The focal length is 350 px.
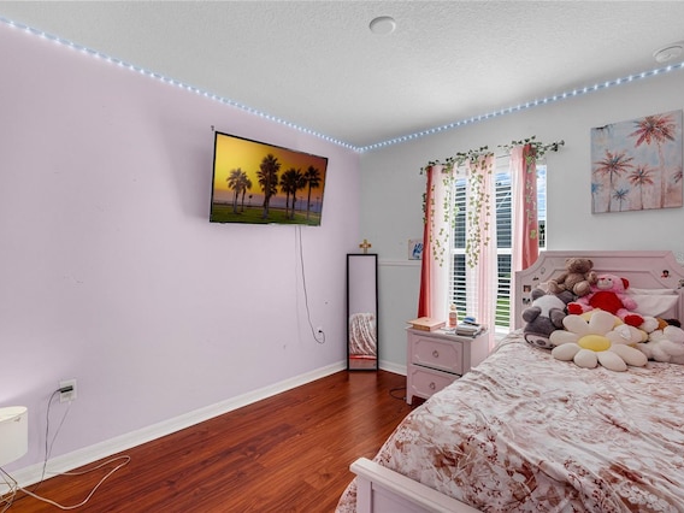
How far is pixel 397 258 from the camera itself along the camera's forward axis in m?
3.84

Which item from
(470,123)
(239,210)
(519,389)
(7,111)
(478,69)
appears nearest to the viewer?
(519,389)

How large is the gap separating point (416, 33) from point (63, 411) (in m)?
3.03

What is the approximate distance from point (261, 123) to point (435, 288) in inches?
90.2

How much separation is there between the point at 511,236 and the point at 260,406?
8.71 ft

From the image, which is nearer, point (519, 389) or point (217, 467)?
point (519, 389)

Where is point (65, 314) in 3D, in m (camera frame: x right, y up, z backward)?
(-1.68, -0.35, -2.06)

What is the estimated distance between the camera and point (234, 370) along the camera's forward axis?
294 cm

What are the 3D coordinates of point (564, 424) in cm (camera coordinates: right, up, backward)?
(78, -59, -124)

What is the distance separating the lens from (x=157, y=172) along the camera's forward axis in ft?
8.09

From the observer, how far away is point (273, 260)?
325cm

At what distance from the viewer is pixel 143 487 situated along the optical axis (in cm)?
192

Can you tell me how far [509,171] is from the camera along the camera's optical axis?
3098 millimetres

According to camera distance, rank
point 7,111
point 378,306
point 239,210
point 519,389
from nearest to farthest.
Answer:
1. point 519,389
2. point 7,111
3. point 239,210
4. point 378,306

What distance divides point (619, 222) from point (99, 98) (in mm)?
3679

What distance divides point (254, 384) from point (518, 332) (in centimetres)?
222

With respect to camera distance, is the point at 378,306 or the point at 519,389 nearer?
the point at 519,389

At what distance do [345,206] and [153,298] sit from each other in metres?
2.23

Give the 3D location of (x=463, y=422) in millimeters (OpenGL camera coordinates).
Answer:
(433, -595, -1258)

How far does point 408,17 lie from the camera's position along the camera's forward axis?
1846 millimetres

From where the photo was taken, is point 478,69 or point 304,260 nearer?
point 478,69

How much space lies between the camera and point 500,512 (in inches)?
41.9

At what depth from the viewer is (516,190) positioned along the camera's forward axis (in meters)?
2.98
